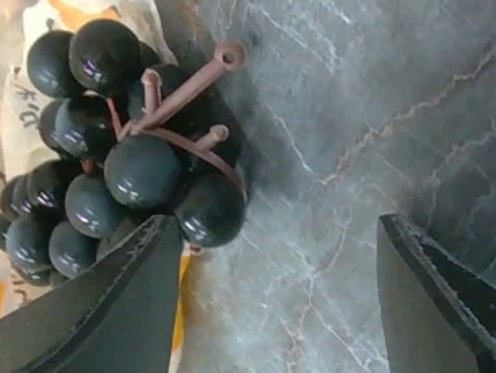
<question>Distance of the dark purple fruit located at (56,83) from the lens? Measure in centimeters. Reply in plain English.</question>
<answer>The depth of the dark purple fruit located at (56,83) is 18.8 cm.</answer>
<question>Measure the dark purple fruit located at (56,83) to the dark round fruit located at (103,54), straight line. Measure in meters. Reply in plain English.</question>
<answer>Measured point to point, the dark purple fruit located at (56,83) and the dark round fruit located at (103,54) are 0.019 m apart.</answer>
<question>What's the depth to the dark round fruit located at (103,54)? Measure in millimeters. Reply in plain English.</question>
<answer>Measured from the camera, the dark round fruit located at (103,54) is 178 mm away.</answer>
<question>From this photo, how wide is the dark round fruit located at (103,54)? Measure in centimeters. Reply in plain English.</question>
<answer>To fit around the dark round fruit located at (103,54), the fingers should spread 1.8 cm.</answer>
